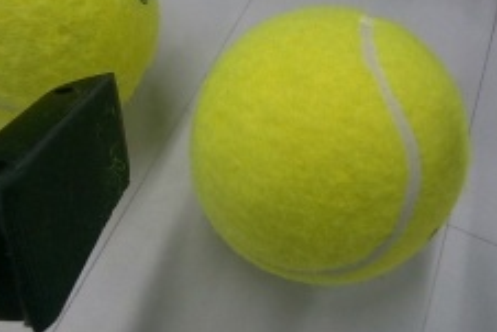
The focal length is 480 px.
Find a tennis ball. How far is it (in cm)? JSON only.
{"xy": [330, 141], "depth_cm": 8.9}
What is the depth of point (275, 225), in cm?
9.4
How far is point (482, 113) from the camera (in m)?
0.176
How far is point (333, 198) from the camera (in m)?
0.090
